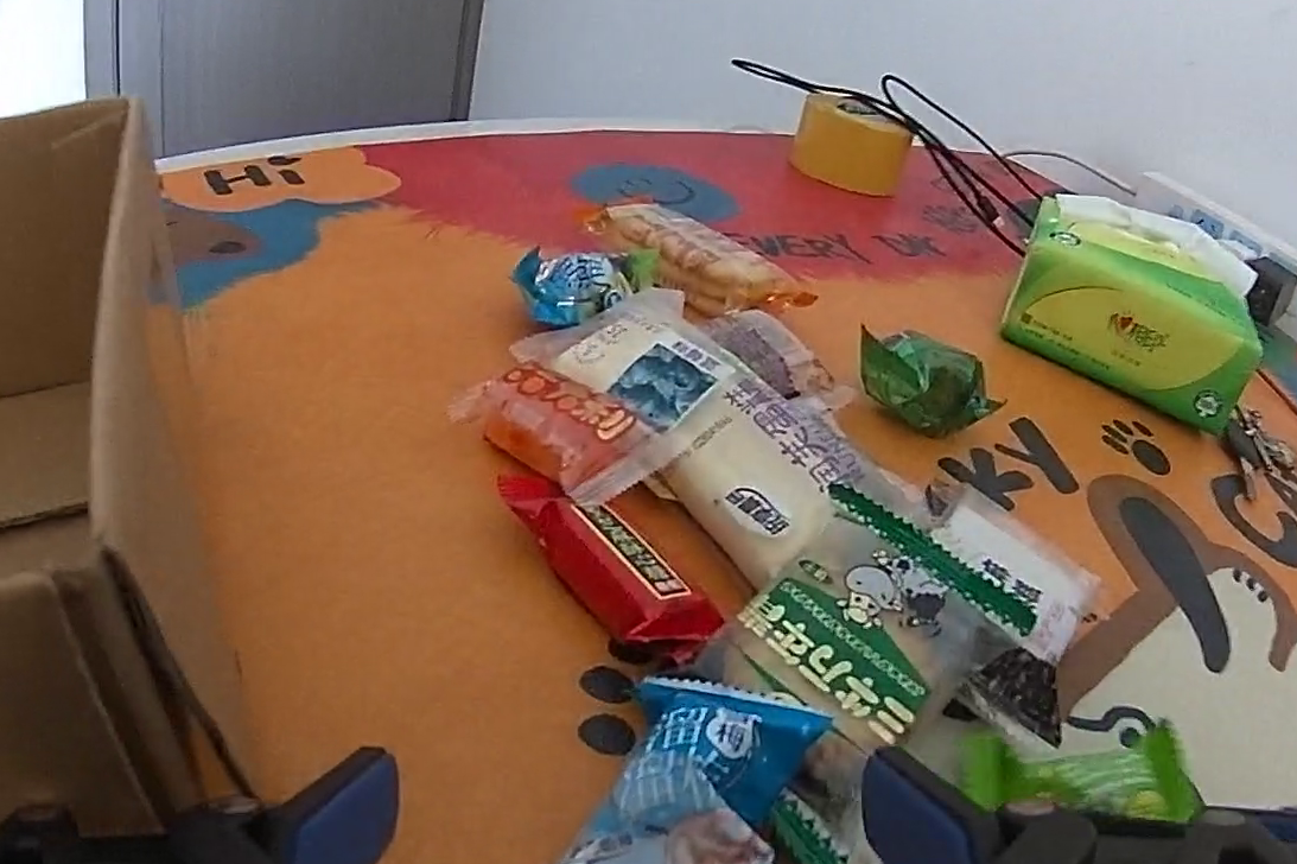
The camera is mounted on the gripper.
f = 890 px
Q: Which has less clearance from the photo's top edge, the blue-and-white plastic snack pouch or the red foil bar?
A: the red foil bar
Q: With y measured upward from the image's bottom edge, which of the blue-and-white plastic snack pouch or the red foil bar comes first when sorting by y descending?
A: the red foil bar
